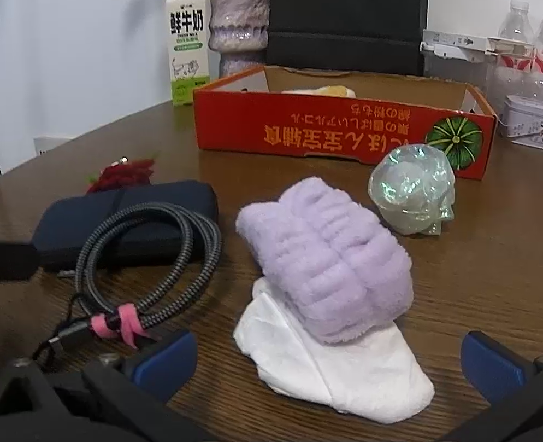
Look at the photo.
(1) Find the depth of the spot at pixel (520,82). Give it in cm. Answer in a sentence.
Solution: The distance from the camera to the spot at pixel (520,82) is 54.2 cm.
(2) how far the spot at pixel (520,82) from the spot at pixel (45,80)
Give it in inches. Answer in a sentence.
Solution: The Euclidean distance from the spot at pixel (520,82) to the spot at pixel (45,80) measures 51.2 in.
